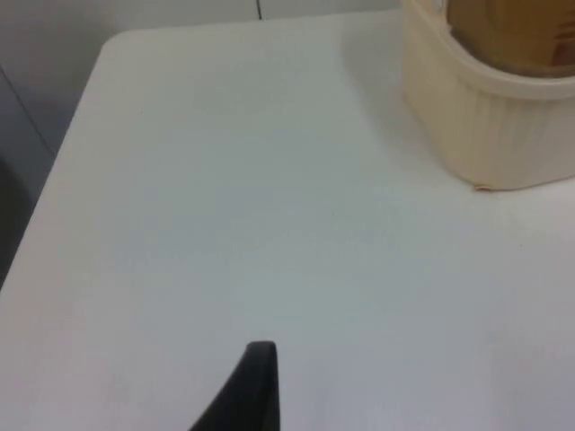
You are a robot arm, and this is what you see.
Need depth of the spot at pixel (121, 123) from the camera.
1: 3.7 inches
2: 24.5 inches
3: 7.0 inches
4: 13.1 inches
2: 24.5 inches
Need depth of the spot at pixel (456, 207) from the camera.
1: 5.4 inches
2: 19.4 inches
3: 2.8 inches
4: 10.2 inches
2: 19.4 inches
Which is the more faraway one, the spot at pixel (98, 160) or the spot at pixel (123, 236)?
1: the spot at pixel (123, 236)
2: the spot at pixel (98, 160)
2: the spot at pixel (98, 160)
distance camera the spot at pixel (225, 35)
1: 94.3 inches
2: 170.4 inches
3: 52.2 inches
4: 28.9 inches
4: 28.9 inches
